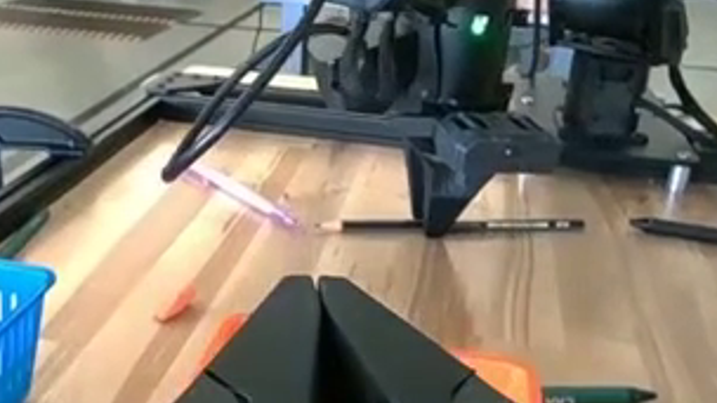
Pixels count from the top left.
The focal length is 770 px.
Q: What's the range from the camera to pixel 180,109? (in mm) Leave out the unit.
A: 654
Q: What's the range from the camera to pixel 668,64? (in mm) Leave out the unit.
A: 590
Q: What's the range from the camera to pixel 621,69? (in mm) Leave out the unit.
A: 593
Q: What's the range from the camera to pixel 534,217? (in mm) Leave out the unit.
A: 528
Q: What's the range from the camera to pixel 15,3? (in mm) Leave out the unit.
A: 4705
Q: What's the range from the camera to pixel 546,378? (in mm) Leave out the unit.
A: 367
